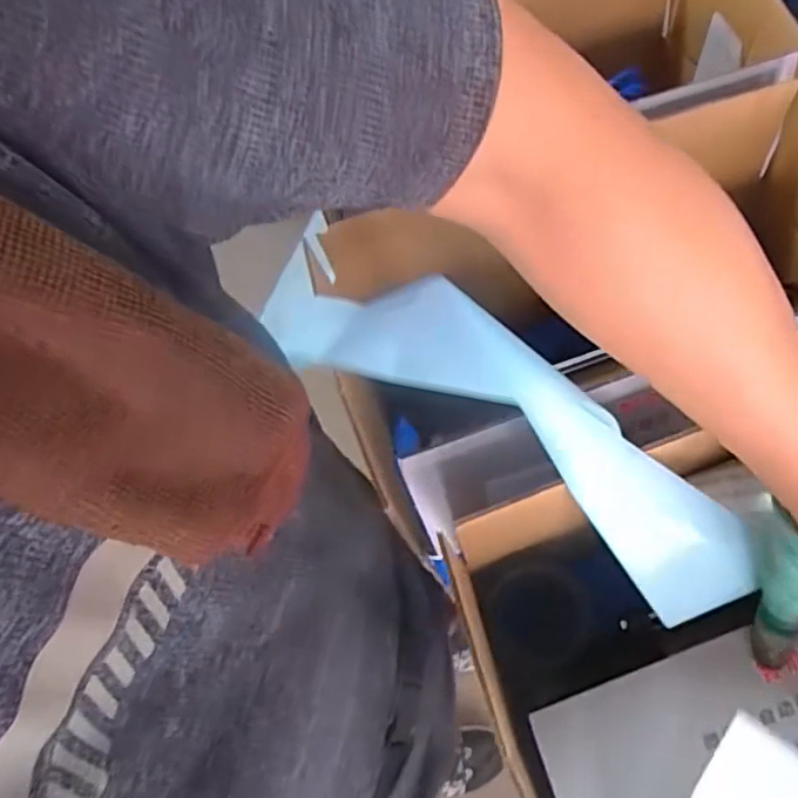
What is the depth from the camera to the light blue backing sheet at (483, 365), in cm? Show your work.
Opposite edges: (286, 261), (756, 590)
Physical span parallel to the image plane ~ 32.4 cm
Span in the image = sqrt((756 - 286)**2 + (590 - 261)**2) = 574 px
Focal length ~ 660 px
Distance from the camera = focal length * physical span / span in the image = 660 * 32.4 / 574 = 37.3 cm
